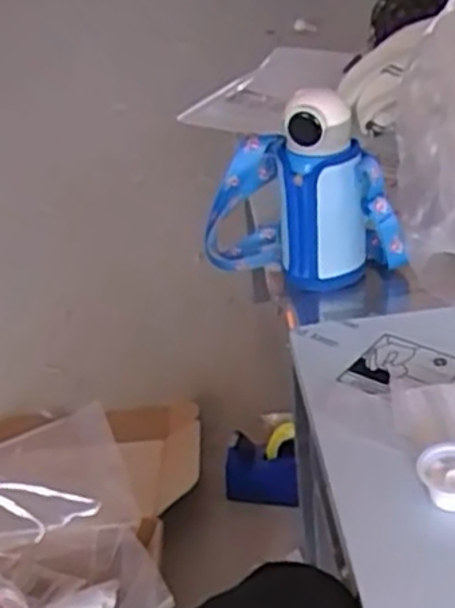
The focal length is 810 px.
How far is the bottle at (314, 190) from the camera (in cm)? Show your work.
Edges: (204, 231), (401, 231)
True size ≈ 21.5 cm
Size in the image = 401 - 204 = 197 px
Depth = focal length * true size / size in the image = 810 * 21.5 / 197 = 88.4 cm
